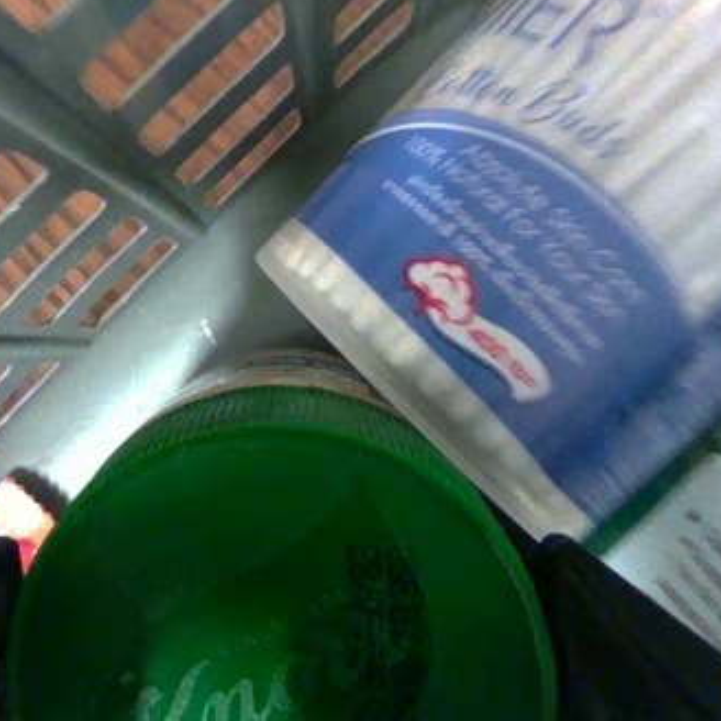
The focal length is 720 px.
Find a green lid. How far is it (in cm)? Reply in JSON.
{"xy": [280, 577], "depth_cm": 8.3}
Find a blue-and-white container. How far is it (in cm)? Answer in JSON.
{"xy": [656, 168], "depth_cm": 9.3}
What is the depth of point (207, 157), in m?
0.127
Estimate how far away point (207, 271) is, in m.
0.165
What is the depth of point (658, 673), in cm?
6.7
